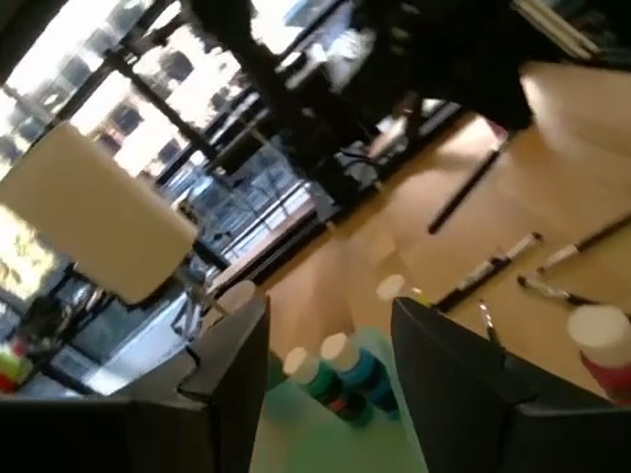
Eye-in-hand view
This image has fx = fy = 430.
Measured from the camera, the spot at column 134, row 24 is two hundred eighty-four centimetres away.
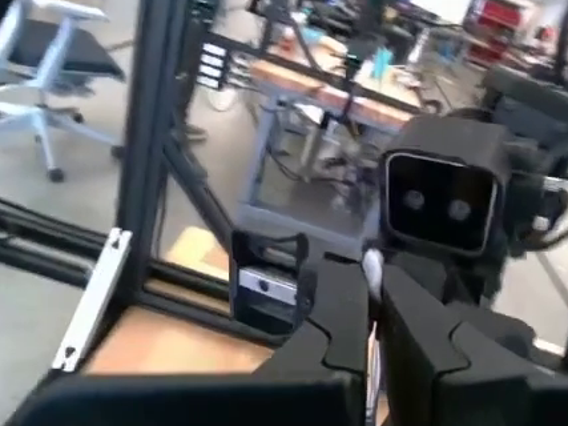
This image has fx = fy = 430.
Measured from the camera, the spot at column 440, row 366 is six centimetres away.
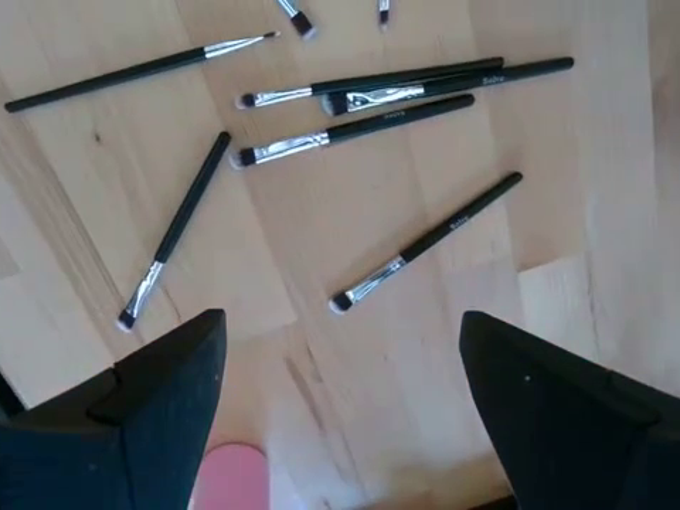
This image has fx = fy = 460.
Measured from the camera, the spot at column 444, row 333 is thirty-one centimetres away.
